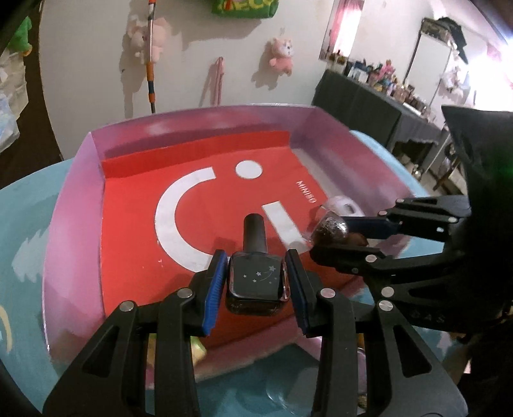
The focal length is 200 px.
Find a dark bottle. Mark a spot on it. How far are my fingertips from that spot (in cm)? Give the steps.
Where the fingertips would meet: at (254, 256), depth ~ 13.1 cm
Dark bottle: at (257, 288), depth ~ 10.0 cm
Ahead = object depth - fingertip depth = 10.0 - 13.1 = -3.1 cm
Right of the fingertips ~ 0.2 cm
Down from the fingertips ~ 1.1 cm
Distance = sqrt(ahead**2 + right**2 + down**2) = sqrt((-3.1)**2 + 0.2**2 + 1.1**2) = 3.3 cm
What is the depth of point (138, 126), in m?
0.182
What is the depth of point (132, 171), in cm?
20.1
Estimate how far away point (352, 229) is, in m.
0.144
